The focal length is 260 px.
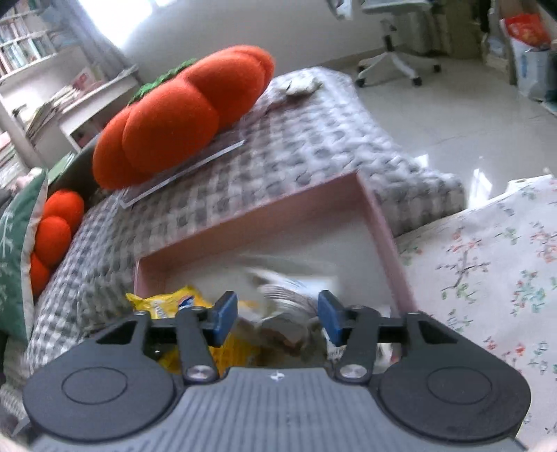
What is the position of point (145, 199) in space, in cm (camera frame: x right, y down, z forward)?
(-21.7, -6.1, 39.2)

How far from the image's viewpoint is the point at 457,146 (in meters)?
0.766

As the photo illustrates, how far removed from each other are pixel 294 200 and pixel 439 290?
0.157 m

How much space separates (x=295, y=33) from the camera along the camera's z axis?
4.778 feet

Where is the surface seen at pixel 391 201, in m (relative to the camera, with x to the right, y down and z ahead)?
(0.115, -0.035, 0.239)

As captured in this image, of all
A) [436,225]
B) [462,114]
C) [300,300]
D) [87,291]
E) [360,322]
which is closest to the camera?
[360,322]

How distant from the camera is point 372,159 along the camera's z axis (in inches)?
10.07

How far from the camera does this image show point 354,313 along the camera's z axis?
0.302 feet

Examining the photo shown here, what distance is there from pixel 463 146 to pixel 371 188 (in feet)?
2.826

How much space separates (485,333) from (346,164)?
0.215 metres

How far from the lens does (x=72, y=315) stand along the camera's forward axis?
0.349m

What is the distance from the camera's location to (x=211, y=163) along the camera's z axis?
36.2 cm

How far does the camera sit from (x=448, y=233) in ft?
0.745

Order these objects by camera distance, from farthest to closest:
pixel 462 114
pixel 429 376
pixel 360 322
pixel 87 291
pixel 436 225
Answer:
pixel 462 114
pixel 87 291
pixel 436 225
pixel 360 322
pixel 429 376

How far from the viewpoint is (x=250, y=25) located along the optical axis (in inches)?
54.00

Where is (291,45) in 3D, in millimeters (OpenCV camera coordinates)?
(120, -1411, 1532)

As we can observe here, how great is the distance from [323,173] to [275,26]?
1.837 metres

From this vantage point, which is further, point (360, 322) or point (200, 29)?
point (200, 29)

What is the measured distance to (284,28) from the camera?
4.664 feet

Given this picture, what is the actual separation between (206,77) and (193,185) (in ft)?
0.503

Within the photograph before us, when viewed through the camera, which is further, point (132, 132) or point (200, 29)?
point (200, 29)

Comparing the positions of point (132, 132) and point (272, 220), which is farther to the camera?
point (132, 132)

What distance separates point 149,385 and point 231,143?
0.340 m
